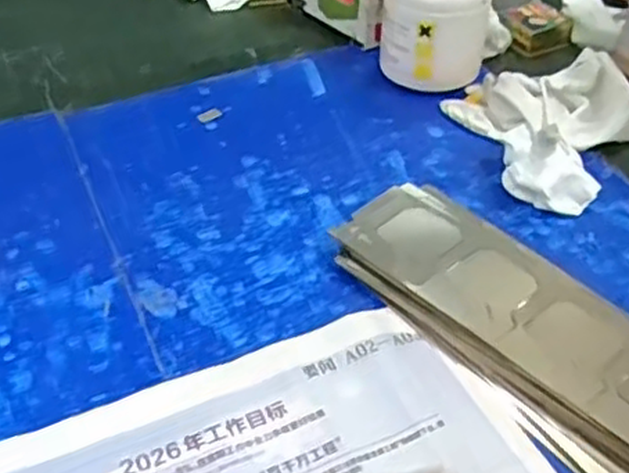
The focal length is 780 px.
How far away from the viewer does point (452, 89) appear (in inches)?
28.26

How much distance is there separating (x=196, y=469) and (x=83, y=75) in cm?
45.0

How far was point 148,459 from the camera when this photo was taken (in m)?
0.44

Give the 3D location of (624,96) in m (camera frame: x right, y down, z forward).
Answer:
(0.260, -0.118, 0.654)

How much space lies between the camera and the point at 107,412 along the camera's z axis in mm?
461

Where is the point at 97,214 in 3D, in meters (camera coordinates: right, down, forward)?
(-0.165, -0.017, 0.591)

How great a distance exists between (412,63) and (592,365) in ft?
1.08

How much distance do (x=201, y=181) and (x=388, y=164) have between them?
152 millimetres

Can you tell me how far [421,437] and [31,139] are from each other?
423 millimetres

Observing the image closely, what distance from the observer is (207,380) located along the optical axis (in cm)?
47.8

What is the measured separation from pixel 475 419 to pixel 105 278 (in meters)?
0.26

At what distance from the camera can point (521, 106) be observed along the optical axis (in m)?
0.65

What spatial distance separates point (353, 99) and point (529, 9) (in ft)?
0.72

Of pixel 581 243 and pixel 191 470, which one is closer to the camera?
pixel 191 470

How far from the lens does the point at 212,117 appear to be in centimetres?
68.8

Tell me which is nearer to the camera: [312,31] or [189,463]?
[189,463]

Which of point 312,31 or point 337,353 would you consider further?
point 312,31

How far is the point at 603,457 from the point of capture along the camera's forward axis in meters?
0.44

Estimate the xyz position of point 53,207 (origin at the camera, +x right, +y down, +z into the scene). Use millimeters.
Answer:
(-200, -22, 597)

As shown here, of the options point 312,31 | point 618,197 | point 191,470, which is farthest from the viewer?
point 312,31

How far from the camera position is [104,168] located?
63.4 centimetres

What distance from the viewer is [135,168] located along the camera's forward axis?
63.4 cm

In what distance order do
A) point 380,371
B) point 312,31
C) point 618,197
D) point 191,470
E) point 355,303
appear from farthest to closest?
point 312,31 > point 618,197 > point 355,303 > point 380,371 > point 191,470
